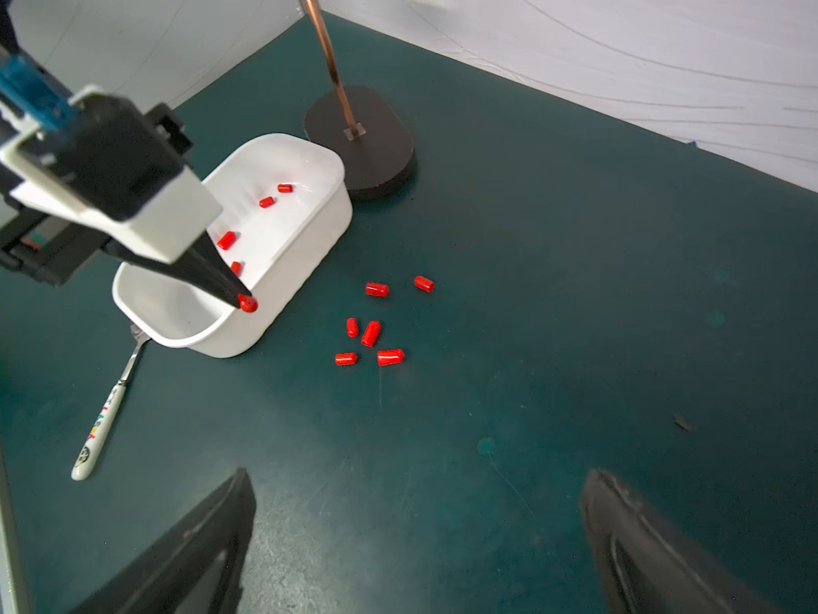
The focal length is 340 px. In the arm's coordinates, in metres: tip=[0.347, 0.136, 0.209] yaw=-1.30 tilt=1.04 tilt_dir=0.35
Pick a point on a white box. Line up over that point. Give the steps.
White box: at (316, 238)
Where the gripper would land: (448, 523)
Gap right in the picture ≈ -0.127 m
Gap up in the picture ≈ 0.245 m
Picture right, in the arm's axes = (cos(yaw), sin(yaw)) = (cos(-1.30), sin(-1.30)) = (0.267, -0.964)
Picture up, in the arm's axes = (-sin(yaw), cos(yaw)) = (0.964, 0.267)
Move = gap right · picture right + gap up · picture up = -0.127 · (0.267, -0.964) + 0.245 · (0.964, 0.267) = (0.202, 0.188) m
Goal = tip + move = (0.347, 0.136) + (0.202, 0.188) = (0.549, 0.324) m
Length of the move = √(0.202² + 0.188²) = 0.276 m
Lined up before moving (within 0.02 m)? 0.276 ≥ 0.02, so no
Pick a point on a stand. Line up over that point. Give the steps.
Stand: at (365, 148)
Where the gripper would land: (448, 523)
Gap right in the picture ≈ -0.090 m
Gap up in the picture ≈ 0.403 m
Picture right, in the arm's axes = (cos(yaw), sin(yaw)) = (cos(-1.30), sin(-1.30)) = (0.267, -0.964)
Picture up, in the arm's axes = (-sin(yaw), cos(yaw)) = (0.964, 0.267)
Move = gap right · picture right + gap up · picture up = -0.090 · (0.267, -0.964) + 0.403 · (0.964, 0.267) = (0.364, 0.194) m
Goal = tip + move = (0.347, 0.136) + (0.364, 0.194) = (0.711, 0.330) m
Length of the move = √(0.364² + 0.194²) = 0.412 m
Lined up before moving (within 0.02 m)? 0.412 ≥ 0.02, so no
